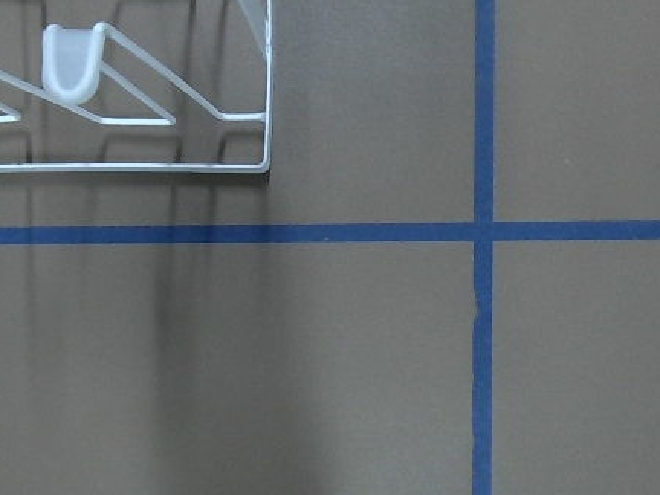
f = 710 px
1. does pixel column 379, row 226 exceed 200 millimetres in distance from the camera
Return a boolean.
True
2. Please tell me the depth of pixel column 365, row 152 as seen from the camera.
Pixel column 365, row 152 sits about 381 millimetres away.
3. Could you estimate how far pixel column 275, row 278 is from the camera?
Around 379 millimetres.
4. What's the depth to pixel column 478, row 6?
It's 383 millimetres away.
